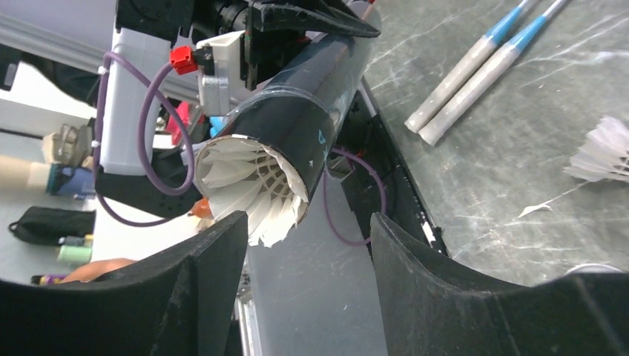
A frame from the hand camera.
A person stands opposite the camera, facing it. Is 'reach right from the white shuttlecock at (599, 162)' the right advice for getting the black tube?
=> Yes
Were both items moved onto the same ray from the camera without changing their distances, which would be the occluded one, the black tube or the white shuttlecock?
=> The white shuttlecock
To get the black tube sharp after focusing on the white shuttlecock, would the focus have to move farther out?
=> No
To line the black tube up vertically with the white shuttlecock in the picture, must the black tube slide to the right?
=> Yes
